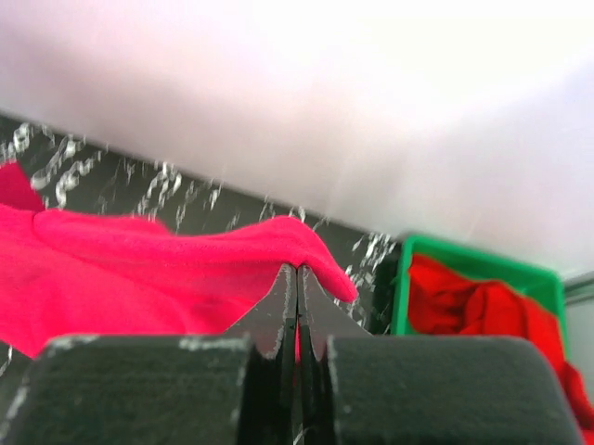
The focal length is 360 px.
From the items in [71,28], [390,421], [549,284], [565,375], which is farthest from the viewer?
[549,284]

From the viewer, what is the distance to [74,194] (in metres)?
0.543

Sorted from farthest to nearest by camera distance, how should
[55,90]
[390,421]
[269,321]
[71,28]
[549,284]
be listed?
[549,284]
[55,90]
[71,28]
[269,321]
[390,421]

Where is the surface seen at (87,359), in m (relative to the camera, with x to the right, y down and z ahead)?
(-0.019, 0.012, 0.033)

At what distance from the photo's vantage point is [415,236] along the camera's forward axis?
1.751 feet

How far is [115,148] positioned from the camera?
0.583m

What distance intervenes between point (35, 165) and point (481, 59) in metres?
0.612

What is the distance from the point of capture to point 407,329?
20.55 inches

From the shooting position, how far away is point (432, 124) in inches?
14.07

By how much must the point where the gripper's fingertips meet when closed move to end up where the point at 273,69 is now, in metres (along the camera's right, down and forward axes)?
(-0.025, -0.172, 0.203)

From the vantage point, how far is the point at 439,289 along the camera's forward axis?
498 millimetres

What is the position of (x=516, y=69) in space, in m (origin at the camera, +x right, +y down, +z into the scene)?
(0.170, -0.124, 0.283)

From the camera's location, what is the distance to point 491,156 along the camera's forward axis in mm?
373

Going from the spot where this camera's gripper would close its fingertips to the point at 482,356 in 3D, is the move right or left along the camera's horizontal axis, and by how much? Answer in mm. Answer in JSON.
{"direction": "right", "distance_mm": 18}

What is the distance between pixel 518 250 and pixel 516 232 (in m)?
0.054

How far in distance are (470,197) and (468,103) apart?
154mm

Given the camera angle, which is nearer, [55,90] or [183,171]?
[55,90]

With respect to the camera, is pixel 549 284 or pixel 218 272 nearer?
pixel 218 272

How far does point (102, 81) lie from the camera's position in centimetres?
43.9

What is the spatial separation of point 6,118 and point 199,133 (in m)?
0.354

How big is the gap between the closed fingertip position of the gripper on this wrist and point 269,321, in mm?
61

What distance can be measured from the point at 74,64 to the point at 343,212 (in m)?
0.401

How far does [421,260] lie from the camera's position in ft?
1.784

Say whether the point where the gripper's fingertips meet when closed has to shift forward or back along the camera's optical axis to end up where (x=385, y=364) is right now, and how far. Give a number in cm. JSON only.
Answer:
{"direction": "back", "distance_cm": 11.7}

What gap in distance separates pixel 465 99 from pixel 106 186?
0.506 metres

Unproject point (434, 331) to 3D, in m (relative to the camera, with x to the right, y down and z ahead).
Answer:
(0.188, 0.148, 0.508)
